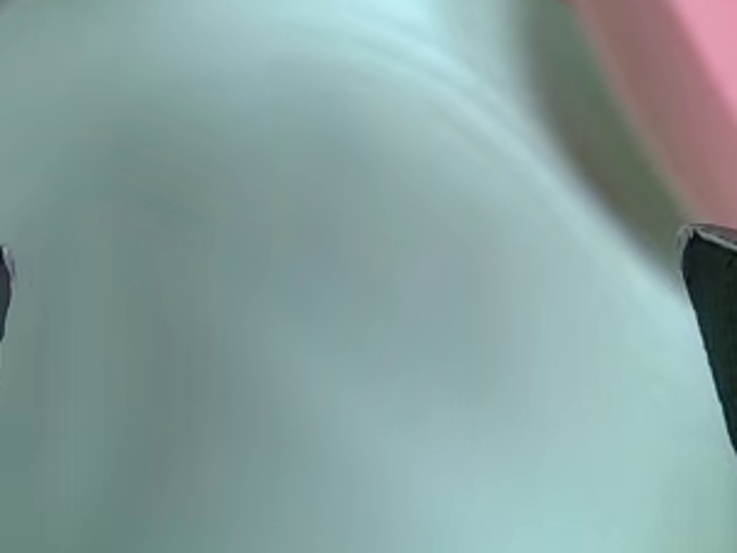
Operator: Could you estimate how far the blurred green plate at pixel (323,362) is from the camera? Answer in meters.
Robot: 0.190
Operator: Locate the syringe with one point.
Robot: syringe not found
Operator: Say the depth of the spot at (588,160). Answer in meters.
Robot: 0.244
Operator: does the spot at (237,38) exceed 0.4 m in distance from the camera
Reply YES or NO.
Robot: NO
